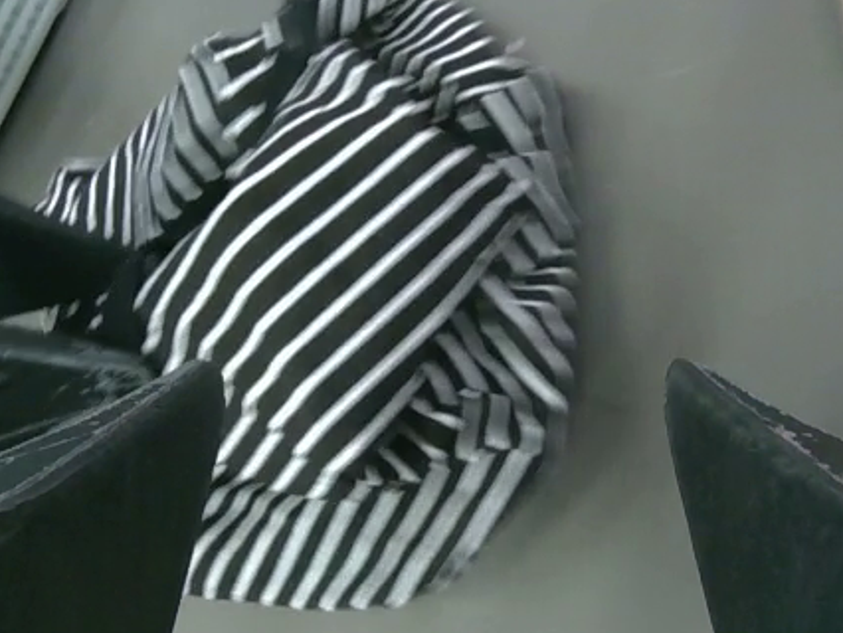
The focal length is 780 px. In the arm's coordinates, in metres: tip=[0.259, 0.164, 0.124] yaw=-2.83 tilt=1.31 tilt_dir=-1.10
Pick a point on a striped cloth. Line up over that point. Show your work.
Striped cloth: at (373, 275)
Going straight down, the gripper lands at: (627, 459)
Error right in the image: about -0.040 m
Error up in the image: about 0.040 m
Image right, in the arm's axes = (cos(yaw), sin(yaw)) = (cos(-2.83), sin(-2.83)) = (-0.952, -0.307)
Image up, in the arm's axes = (-sin(yaw), cos(yaw)) = (0.307, -0.952)
Move = error right * image right + error up * image up = -0.040 * (-0.952, -0.307) + 0.040 * (0.307, -0.952) = (0.050, -0.026) m
Goal = tip + move = (0.259, 0.164) + (0.050, -0.026) = (0.309, 0.138) m
Length of the move = sqrt(0.050^2 + (-0.026)^2) = 0.056 m
Lined up before the move (within 0.02 m)? 0.056 >= 0.02, so no
